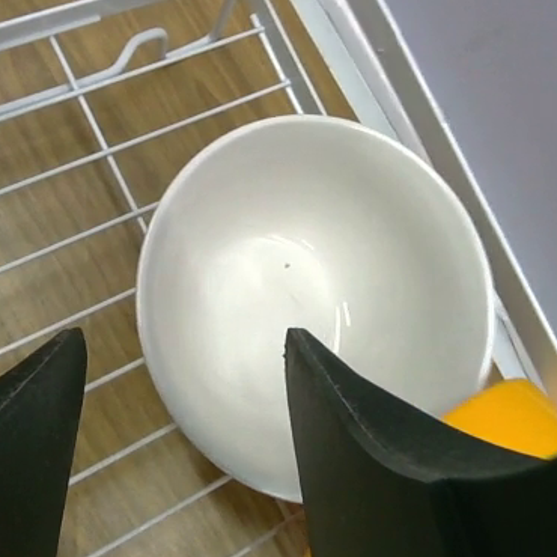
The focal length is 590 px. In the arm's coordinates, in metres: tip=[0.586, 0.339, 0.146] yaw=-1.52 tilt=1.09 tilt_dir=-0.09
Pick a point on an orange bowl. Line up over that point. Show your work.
Orange bowl: at (505, 420)
Going straight down, the gripper lands at: (164, 349)
Error right in the picture ≈ 0.096 m
Error up in the picture ≈ -0.022 m
Picture right, in the arm's axes = (cos(yaw), sin(yaw)) = (cos(-1.52), sin(-1.52)) = (0.051, -0.999)
Picture up, in the arm's axes = (-sin(yaw), cos(yaw)) = (0.999, 0.051)
Move = error right · picture right + error up · picture up = 0.096 · (0.051, -0.999) + (-0.022) · (0.999, 0.051) = (-0.017, -0.097) m
Goal = tip + move = (0.586, 0.339) + (-0.017, -0.097) = (0.569, 0.242) m
Length of the move = √((-0.017)² + (-0.097)²) = 0.098 m
Lined up before the move (within 0.02 m)? 0.098 ≥ 0.02, so no
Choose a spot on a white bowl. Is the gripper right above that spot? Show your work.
White bowl: at (324, 277)
Going straight down, the gripper lands at: (164, 349)
Error right in the picture ≈ 0.071 m
Error up in the picture ≈ 0.029 m
Picture right, in the arm's axes = (cos(yaw), sin(yaw)) = (cos(-1.52), sin(-1.52)) = (0.051, -0.999)
Picture up, in the arm's axes = (-sin(yaw), cos(yaw)) = (0.999, 0.051)
Move = error right · picture right + error up · picture up = 0.071 · (0.051, -0.999) + 0.029 · (0.999, 0.051) = (0.033, -0.069) m
Goal = tip + move = (0.586, 0.339) + (0.033, -0.069) = (0.619, 0.270) m
Length of the move = √(0.033² + (-0.069)²) = 0.076 m
Lined up (within 0.02 m)? 0.076 ≥ 0.02, so no
